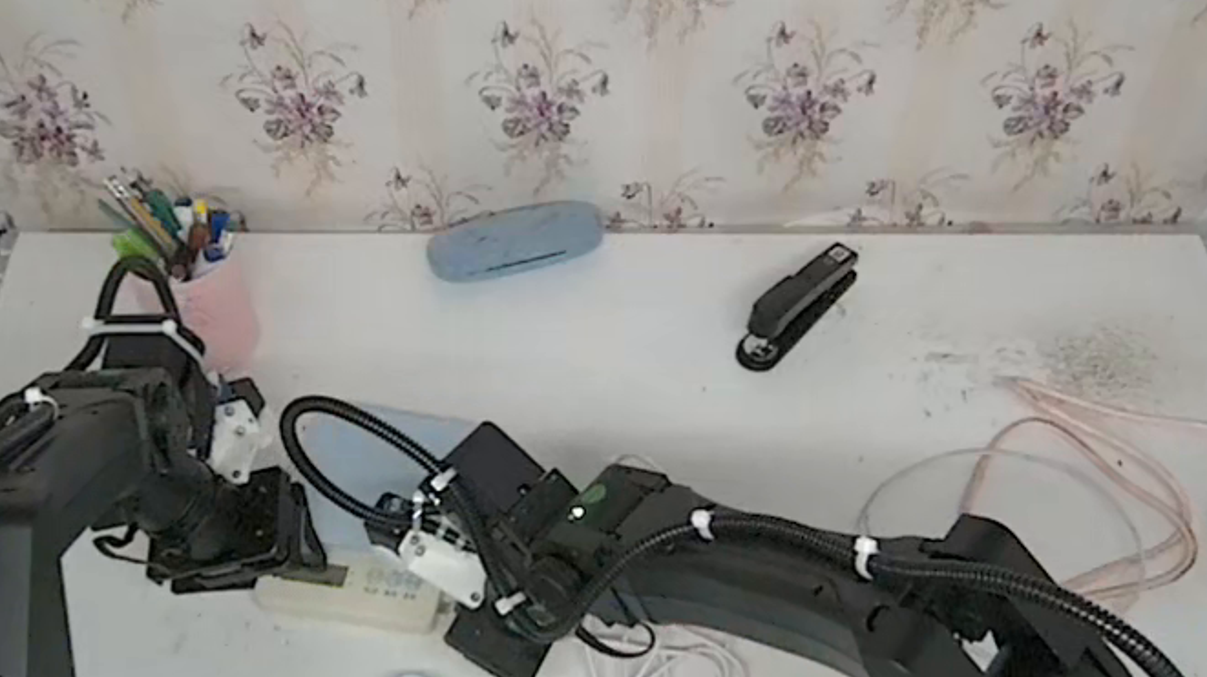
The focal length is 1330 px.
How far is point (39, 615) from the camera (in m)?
0.535
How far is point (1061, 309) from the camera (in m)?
1.187
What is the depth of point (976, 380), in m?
1.122
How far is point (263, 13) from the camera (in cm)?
108.8
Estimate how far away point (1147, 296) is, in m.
1.194
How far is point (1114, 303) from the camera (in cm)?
118.9
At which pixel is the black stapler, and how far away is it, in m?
(802, 298), 1.119 m
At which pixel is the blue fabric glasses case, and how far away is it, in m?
(535, 234), 1.190 m
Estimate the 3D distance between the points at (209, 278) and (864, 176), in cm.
59.1
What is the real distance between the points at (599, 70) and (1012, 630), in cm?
69.5
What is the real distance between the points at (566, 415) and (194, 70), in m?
0.429
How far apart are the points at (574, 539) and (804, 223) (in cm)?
61.6
